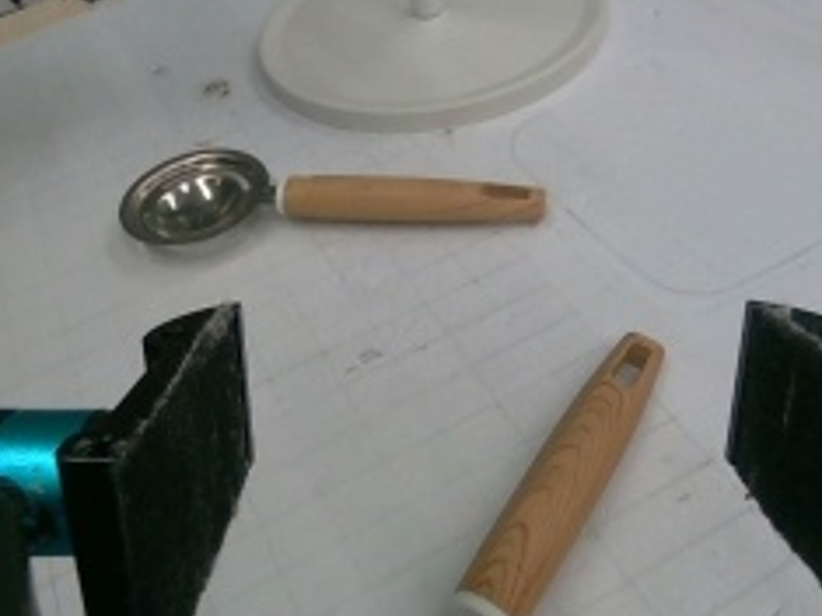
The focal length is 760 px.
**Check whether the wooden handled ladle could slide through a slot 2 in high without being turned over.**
Yes.

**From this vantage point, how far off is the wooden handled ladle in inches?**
14.8 in.

